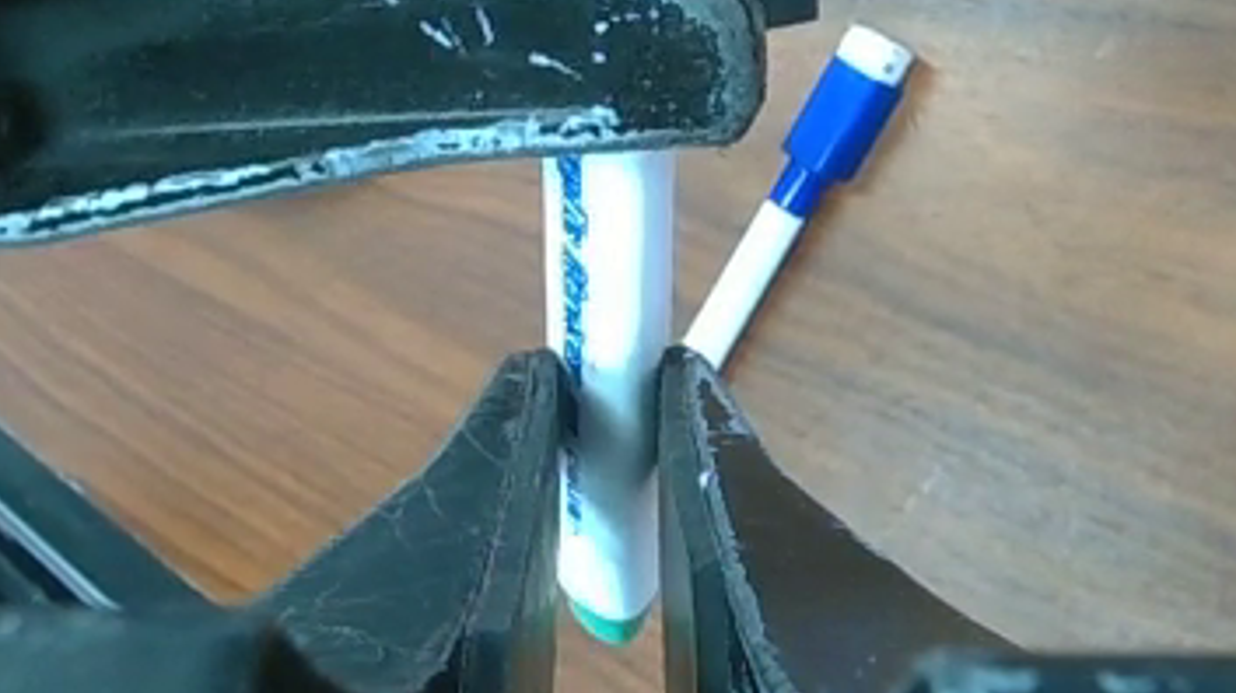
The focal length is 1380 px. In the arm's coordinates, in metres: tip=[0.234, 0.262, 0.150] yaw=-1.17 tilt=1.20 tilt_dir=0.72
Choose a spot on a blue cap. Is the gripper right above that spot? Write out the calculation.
Blue cap: pixel (849, 110)
Where the gripper would land: (1075, 441)
Error right in the image ≈ -0.037 m
Error up in the image ≈ 0.067 m
Image right, in the arm's axes = (cos(yaw), sin(yaw)) = (cos(-1.17), sin(-1.17)) = (0.390, -0.921)
Image up, in the arm's axes = (-sin(yaw), cos(yaw)) = (0.921, 0.390)
Move = error right * image right + error up * image up = -0.037 * (0.390, -0.921) + 0.067 * (0.921, 0.390) = (0.047, 0.060) m
Goal = tip + move = (0.234, 0.262) + (0.047, 0.060) = (0.281, 0.322) m
Distance to move = sqrt(0.047^2 + 0.060^2) = 0.076 m
Lined up (within 0.02 m)? 0.076 >= 0.02, so no
